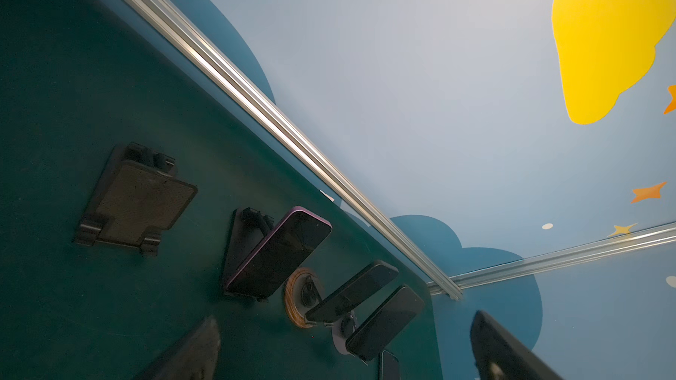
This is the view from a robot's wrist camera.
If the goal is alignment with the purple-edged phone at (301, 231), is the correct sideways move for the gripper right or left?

Left.

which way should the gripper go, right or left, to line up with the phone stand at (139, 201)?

Left.

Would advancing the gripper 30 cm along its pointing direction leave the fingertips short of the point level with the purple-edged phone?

No.

